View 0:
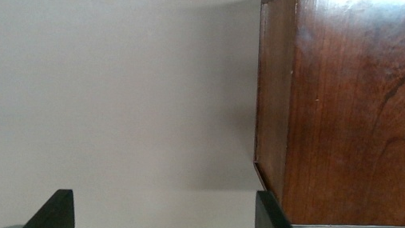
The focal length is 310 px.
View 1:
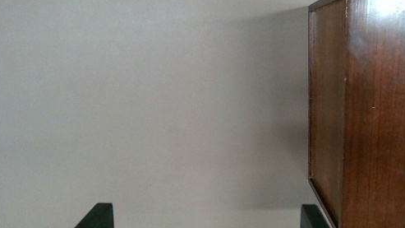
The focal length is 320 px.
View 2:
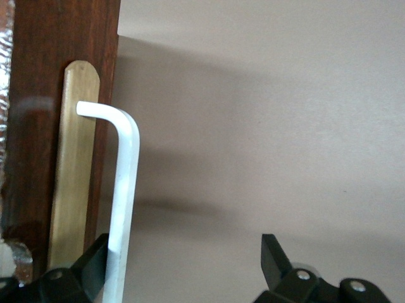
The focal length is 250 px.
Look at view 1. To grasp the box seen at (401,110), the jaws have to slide right.
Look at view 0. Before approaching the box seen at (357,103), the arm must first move 244 mm right and 21 mm up.
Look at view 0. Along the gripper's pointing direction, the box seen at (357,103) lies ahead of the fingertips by 255 mm.
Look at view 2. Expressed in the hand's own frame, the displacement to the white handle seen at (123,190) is 32 mm left, 46 mm up and 31 mm back.
